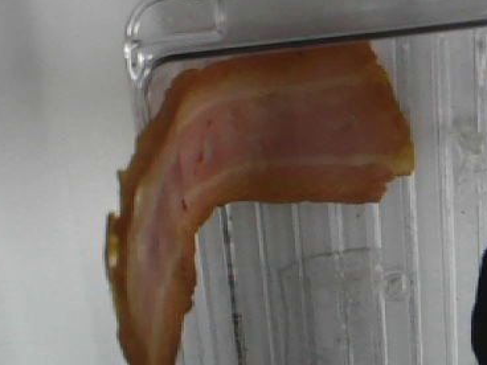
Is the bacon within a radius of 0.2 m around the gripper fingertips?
yes
